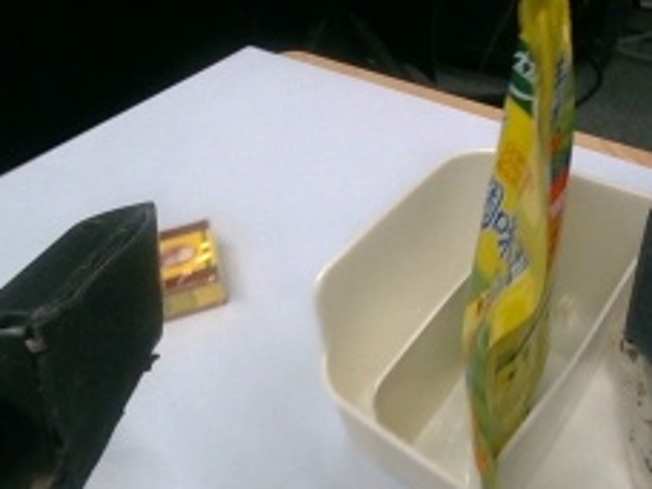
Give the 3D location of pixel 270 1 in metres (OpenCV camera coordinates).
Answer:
(-0.133, -0.585, 1.468)

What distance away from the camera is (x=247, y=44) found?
1465 millimetres

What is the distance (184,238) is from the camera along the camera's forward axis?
15.62 inches

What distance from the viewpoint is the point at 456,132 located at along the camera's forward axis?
0.486 metres

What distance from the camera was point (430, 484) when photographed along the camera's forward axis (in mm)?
250

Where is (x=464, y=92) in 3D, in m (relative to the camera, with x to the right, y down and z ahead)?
(0.377, -0.412, 1.662)

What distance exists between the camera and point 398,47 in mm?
1534

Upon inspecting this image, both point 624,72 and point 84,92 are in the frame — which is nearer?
point 84,92

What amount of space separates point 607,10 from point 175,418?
5.330ft

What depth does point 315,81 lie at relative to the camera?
1.924 ft

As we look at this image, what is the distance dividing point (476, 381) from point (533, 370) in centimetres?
3.0

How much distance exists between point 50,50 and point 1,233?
76.3cm

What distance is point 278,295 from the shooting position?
38.1 cm

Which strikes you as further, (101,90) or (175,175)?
(101,90)

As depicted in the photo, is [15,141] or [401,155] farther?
[15,141]

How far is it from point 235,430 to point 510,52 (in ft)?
4.844

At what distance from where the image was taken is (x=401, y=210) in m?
0.286
